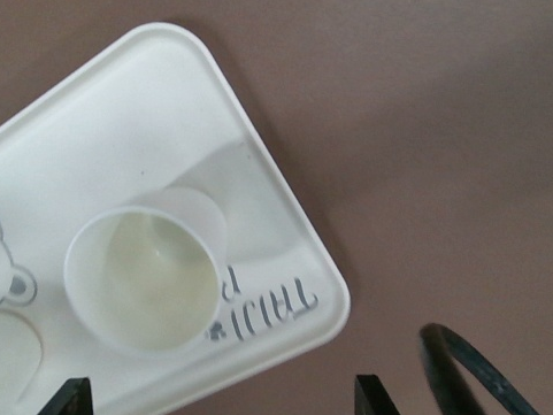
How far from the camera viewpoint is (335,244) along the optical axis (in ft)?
0.935

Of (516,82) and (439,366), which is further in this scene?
(516,82)

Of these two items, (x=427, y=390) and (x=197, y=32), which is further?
(x=427, y=390)

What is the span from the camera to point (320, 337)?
0.293 metres

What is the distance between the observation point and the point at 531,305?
0.947ft

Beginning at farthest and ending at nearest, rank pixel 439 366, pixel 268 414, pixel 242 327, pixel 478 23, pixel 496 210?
pixel 268 414, pixel 242 327, pixel 496 210, pixel 478 23, pixel 439 366

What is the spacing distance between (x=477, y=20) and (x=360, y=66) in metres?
0.065

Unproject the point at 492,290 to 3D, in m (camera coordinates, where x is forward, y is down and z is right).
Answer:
(0.287, 0.053, 0.137)

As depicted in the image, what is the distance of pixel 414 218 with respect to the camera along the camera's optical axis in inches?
10.93

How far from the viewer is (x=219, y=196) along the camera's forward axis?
278mm

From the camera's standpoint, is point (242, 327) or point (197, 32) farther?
point (242, 327)

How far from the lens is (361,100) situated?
0.260 metres

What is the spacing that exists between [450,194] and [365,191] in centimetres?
5.0

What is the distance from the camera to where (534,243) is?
277 millimetres

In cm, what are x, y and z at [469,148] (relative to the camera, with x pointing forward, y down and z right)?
(26.4, -3.4, 11.2)

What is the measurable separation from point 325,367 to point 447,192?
0.144 metres

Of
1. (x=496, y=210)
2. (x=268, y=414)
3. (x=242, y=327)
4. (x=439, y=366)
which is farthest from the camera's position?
(x=268, y=414)

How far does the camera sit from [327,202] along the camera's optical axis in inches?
10.95

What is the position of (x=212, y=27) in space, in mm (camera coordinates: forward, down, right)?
(253, -102, -37)

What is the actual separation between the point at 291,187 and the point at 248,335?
108mm

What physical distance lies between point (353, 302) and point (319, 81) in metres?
0.143

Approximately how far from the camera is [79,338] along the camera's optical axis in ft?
1.027

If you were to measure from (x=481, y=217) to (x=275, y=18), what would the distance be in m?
0.169
